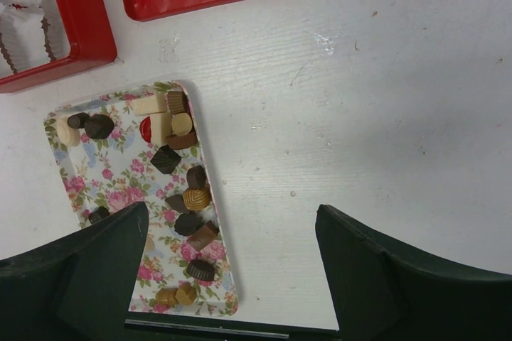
Would a small leftward step of the gripper, as seen by the wrist camera, shrink its side-to-side gap to the chocolate @ (165,160)?
Yes
Would the test x < width / 2 evaluate to true for the tray @ (110,177)?
Yes
From the middle of the image, which direction, right or left, should a sideways sweep go so that it reaches the border having never met the red box @ (87,50)?
Right
